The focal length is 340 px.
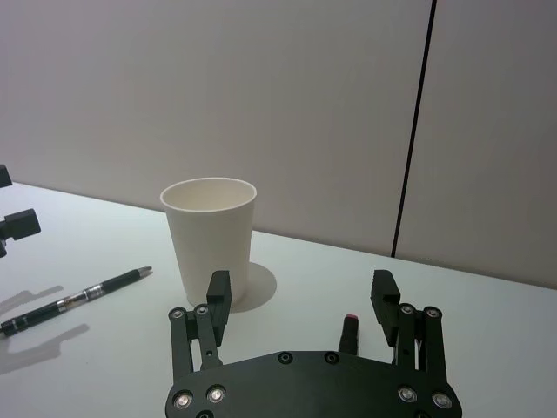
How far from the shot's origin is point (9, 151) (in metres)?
0.64

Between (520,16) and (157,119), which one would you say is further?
(157,119)

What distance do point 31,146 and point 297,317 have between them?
1.927 ft

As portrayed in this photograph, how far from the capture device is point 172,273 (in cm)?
39.3

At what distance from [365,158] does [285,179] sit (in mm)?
109

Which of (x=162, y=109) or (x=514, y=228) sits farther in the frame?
(x=162, y=109)

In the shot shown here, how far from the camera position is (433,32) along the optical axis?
331 mm

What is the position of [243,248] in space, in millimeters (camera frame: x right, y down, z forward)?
(-34, 36, 316)

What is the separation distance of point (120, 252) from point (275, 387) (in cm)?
38.3

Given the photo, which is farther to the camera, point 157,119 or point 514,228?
point 157,119

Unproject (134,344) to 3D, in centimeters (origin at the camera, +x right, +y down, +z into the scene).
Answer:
(-12.6, 11.7, 29.3)

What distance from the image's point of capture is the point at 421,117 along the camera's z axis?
1.197ft

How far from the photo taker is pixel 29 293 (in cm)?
35.5

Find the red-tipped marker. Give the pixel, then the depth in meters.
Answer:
(350, 325), 0.298 meters

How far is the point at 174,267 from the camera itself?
402mm

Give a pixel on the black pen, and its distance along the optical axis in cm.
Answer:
(79, 300), 33.9 cm

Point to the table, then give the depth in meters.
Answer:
[487,314], 0.336 meters

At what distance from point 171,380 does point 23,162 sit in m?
0.59

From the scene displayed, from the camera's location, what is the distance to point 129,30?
453 millimetres

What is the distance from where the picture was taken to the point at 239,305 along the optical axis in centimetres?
34.3
